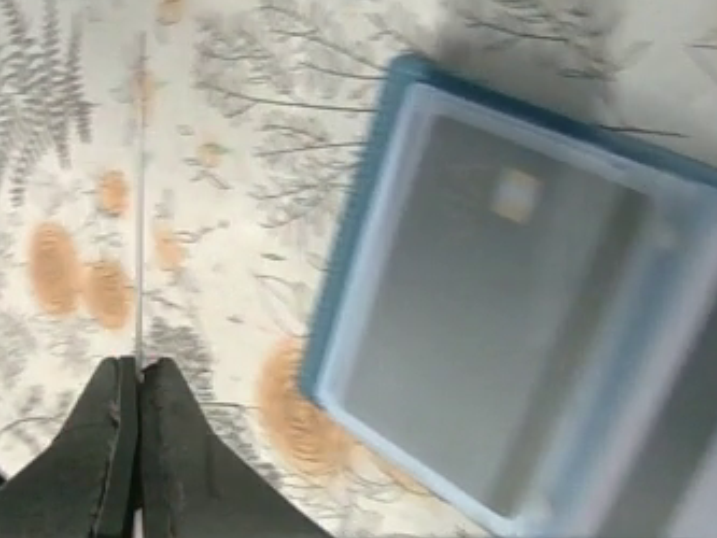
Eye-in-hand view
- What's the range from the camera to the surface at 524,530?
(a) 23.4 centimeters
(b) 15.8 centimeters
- (a) 23.4 centimeters
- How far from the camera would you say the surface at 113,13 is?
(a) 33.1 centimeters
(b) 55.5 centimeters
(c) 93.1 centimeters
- (a) 33.1 centimeters
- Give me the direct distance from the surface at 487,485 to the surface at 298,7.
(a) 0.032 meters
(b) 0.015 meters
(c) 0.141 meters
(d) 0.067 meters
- (c) 0.141 meters
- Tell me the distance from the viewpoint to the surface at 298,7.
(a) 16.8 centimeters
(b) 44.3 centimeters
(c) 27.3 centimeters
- (c) 27.3 centimeters
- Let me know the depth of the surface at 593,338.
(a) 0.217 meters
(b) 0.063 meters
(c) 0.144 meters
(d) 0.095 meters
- (a) 0.217 meters
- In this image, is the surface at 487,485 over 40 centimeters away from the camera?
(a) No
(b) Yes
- (a) No
